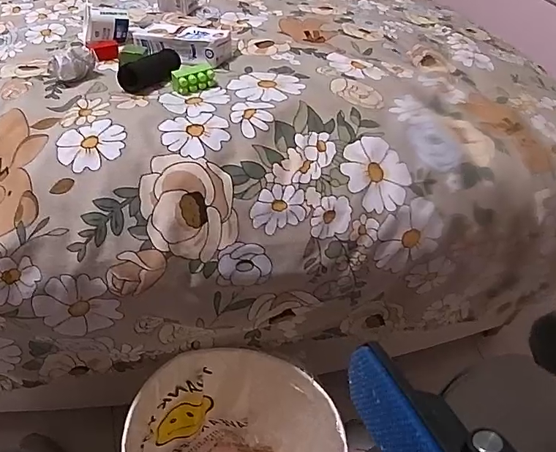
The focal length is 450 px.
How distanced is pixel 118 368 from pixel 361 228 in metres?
0.317

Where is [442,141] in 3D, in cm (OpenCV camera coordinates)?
(18.3, -9.0, 46.2)

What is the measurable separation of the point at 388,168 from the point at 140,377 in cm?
39.6

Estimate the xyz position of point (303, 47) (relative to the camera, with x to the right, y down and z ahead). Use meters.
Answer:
(0.042, -0.240, 0.580)

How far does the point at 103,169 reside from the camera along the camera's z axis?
0.354 meters

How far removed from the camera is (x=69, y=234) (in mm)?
334

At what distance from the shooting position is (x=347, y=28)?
0.685m

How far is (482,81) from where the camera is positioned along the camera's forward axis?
652 mm

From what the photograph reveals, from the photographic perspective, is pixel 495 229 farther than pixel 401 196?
Yes

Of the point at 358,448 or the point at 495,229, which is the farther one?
the point at 358,448

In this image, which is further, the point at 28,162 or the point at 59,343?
the point at 59,343

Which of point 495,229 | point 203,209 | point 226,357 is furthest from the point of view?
point 226,357

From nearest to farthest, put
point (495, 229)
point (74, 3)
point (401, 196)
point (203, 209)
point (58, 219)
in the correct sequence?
point (58, 219), point (203, 209), point (401, 196), point (495, 229), point (74, 3)

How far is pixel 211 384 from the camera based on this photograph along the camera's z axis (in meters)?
0.572

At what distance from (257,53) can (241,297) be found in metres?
0.320

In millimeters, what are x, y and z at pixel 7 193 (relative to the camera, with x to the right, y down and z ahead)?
(-225, -28, 327)

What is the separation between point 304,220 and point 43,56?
424 mm

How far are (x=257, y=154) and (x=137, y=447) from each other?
369 mm

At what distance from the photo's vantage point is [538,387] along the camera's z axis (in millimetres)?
368

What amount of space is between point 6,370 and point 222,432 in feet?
1.225

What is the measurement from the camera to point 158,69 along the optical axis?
457 mm

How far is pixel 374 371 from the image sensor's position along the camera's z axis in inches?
4.23

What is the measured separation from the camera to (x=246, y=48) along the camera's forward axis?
0.568 metres
